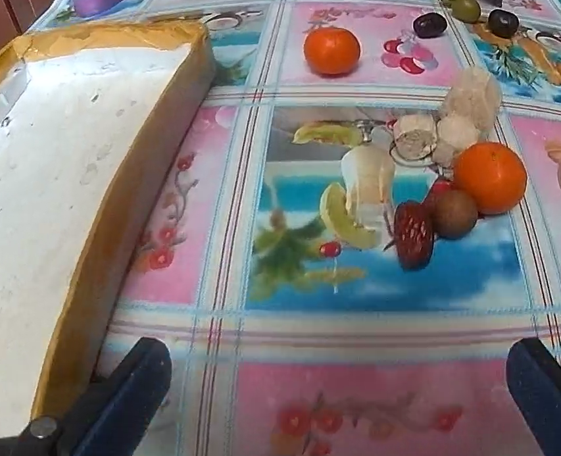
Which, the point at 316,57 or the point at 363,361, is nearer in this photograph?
the point at 363,361

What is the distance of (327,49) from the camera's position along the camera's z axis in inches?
8.91

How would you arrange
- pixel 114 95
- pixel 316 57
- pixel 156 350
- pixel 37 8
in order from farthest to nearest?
pixel 37 8, pixel 114 95, pixel 316 57, pixel 156 350

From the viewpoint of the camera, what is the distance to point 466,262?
16.4cm

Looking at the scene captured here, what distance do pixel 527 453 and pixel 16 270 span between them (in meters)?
0.253

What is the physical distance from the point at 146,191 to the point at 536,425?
0.178 meters

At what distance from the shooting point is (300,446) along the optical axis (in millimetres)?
130

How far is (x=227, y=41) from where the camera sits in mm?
286

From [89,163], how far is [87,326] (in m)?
0.114

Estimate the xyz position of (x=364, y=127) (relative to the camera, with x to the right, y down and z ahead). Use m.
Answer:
(0.045, -0.056, 0.215)

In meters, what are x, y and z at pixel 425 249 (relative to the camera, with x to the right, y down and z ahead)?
(0.059, 0.009, 0.158)

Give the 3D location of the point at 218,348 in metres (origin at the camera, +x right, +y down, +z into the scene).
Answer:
(-0.025, 0.048, 0.155)

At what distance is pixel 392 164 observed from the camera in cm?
19.9

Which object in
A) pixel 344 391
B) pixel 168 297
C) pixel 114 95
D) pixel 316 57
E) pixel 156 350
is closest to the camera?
pixel 156 350

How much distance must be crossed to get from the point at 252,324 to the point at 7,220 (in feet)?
0.550

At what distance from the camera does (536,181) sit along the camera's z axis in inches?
7.27

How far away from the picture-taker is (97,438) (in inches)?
2.80

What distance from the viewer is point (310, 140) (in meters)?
0.213

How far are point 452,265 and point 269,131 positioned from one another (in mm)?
121

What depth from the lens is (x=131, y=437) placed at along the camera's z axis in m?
0.084

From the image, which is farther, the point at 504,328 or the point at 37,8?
the point at 37,8

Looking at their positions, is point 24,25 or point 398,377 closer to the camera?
point 398,377

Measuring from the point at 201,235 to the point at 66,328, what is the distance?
0.256 feet
